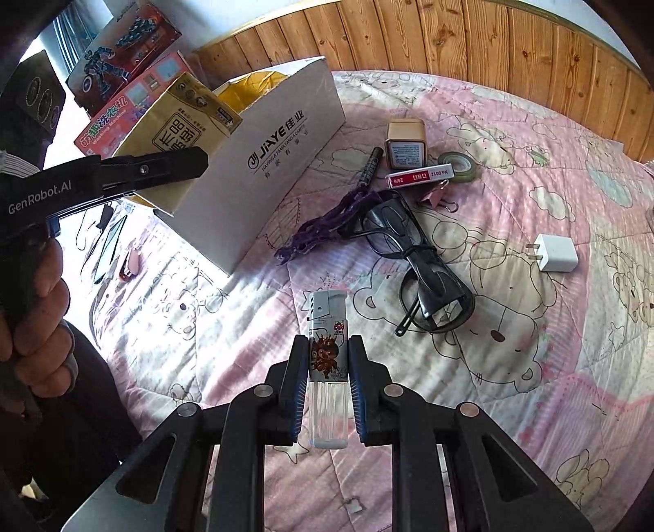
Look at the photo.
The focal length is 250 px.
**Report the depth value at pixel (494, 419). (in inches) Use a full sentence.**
The estimated depth of pixel (494, 419) from the camera is 4.8 inches.

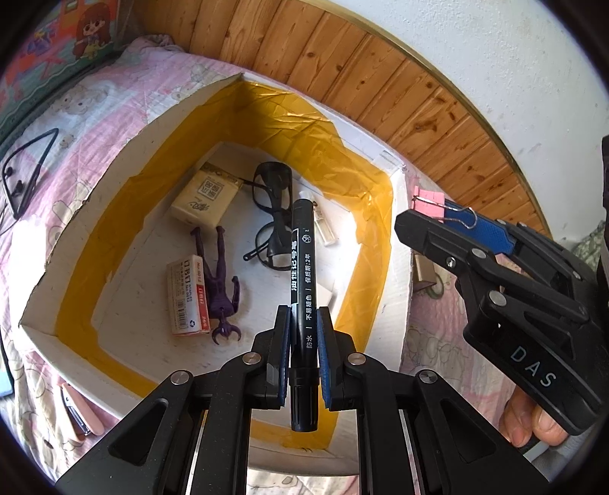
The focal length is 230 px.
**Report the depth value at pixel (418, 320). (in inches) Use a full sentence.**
The estimated depth of pixel (418, 320) from the camera is 12.1 inches.

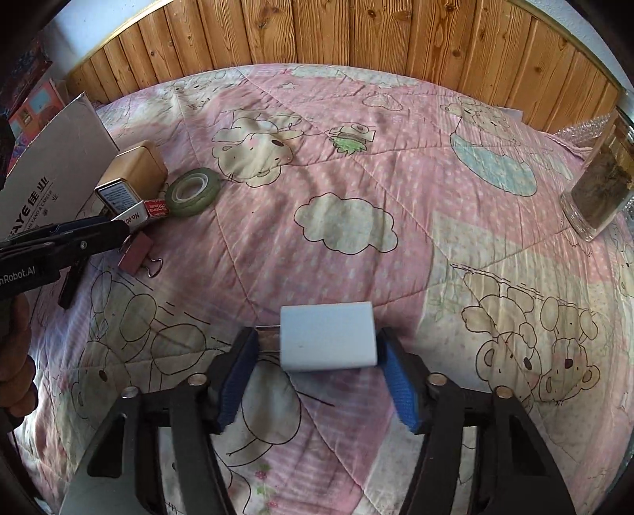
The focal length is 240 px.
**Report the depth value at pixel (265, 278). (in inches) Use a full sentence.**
The estimated depth of pixel (265, 278) from the camera is 5.4 inches.

